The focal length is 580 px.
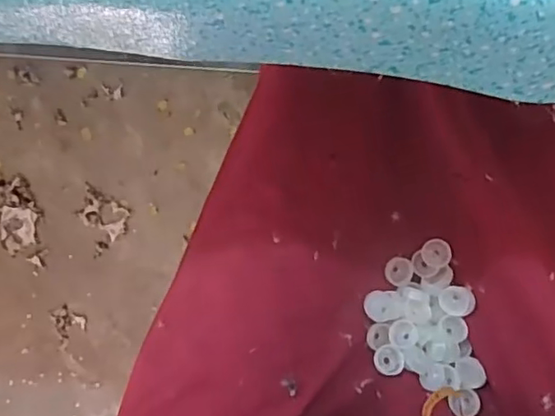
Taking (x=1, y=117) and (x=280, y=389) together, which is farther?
(x=1, y=117)

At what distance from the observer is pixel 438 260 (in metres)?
0.340

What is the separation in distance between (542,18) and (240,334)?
0.708 ft

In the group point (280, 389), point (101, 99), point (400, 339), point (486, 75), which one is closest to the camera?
point (486, 75)

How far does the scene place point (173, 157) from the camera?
3.087 ft

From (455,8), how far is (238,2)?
6.1 centimetres

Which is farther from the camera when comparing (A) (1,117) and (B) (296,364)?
(A) (1,117)

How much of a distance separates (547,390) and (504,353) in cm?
2.9

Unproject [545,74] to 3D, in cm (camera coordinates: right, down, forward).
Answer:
(8.0, -4.0, 17.0)

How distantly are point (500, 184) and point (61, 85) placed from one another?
800 millimetres

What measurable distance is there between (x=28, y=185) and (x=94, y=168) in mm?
118

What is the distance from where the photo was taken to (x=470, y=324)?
0.333 meters

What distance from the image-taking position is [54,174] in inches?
37.70

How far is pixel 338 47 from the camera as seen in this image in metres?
0.177

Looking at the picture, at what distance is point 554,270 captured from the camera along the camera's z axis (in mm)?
295

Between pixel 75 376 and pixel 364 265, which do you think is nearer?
pixel 364 265

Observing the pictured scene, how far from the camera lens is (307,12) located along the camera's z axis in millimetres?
164

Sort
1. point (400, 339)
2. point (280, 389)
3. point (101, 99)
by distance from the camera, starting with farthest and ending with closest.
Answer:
point (101, 99) → point (400, 339) → point (280, 389)

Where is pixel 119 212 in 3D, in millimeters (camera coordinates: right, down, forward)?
(-262, 7, 957)

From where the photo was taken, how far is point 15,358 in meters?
0.991

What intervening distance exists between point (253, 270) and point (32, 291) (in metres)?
0.784

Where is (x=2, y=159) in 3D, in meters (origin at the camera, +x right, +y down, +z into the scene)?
(-0.458, -0.082, 0.958)

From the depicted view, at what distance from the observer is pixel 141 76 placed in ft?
2.974
